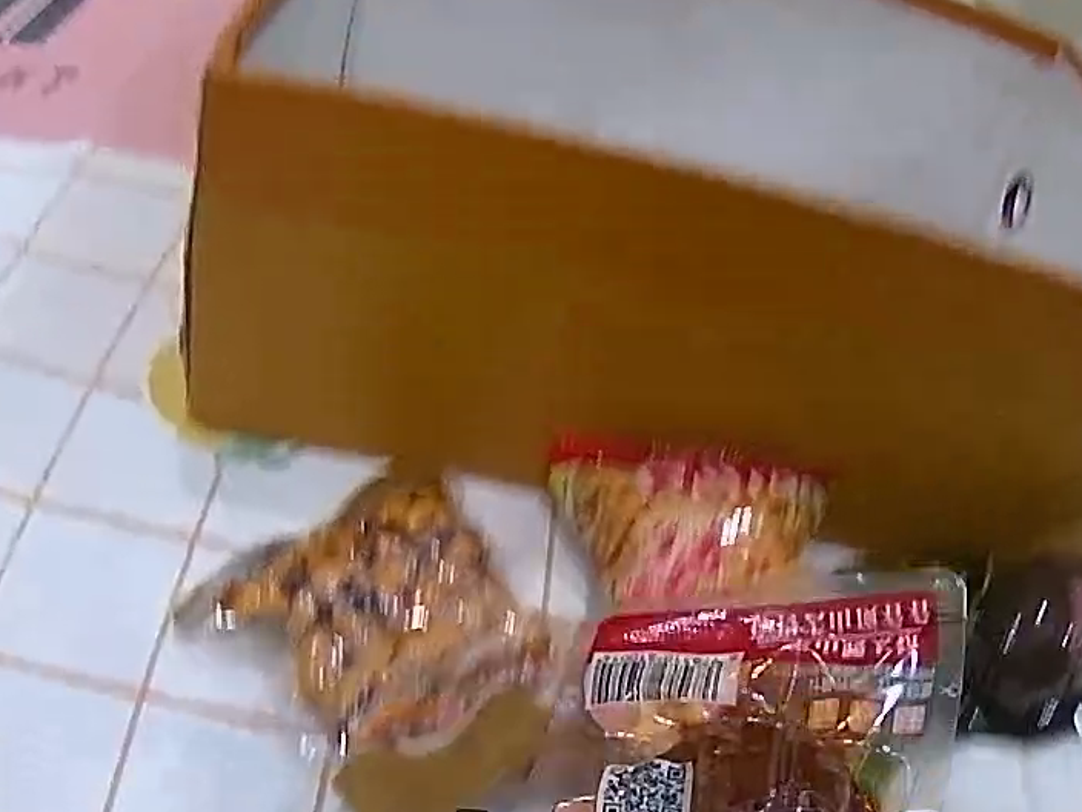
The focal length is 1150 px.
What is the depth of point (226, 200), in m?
0.245
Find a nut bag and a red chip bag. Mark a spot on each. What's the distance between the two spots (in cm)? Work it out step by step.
Nut bag: pixel (381, 599), depth ≈ 26.1 cm
Red chip bag: pixel (686, 499), depth ≈ 28.4 cm
Gap in the image plane ≈ 7.5 cm
Depth gap = 28.4 - 26.1 = 2.3 cm
Distance = √(gap in the image plane² + depth gap²) = √(7.5² + 2.3²) = 7.8 cm
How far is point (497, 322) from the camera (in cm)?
27.9
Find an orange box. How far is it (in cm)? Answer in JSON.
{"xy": [673, 306], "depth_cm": 27.8}
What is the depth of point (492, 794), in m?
0.253
